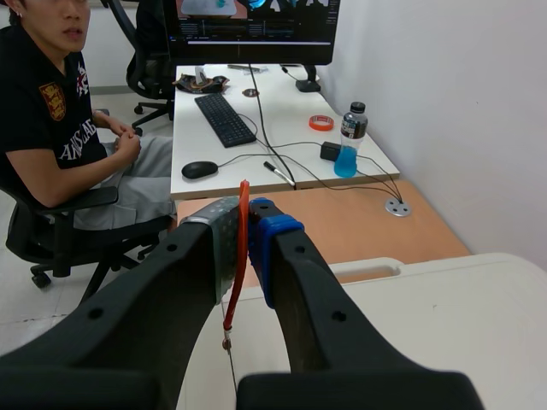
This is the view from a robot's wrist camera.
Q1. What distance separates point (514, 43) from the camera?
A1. 62.8 centimetres

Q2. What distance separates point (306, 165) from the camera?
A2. 104.5 centimetres

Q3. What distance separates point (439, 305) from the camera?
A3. 44.3 centimetres

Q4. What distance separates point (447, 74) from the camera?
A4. 80.5 centimetres

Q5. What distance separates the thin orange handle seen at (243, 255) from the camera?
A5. 12.1 centimetres

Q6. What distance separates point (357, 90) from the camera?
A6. 127.0 centimetres

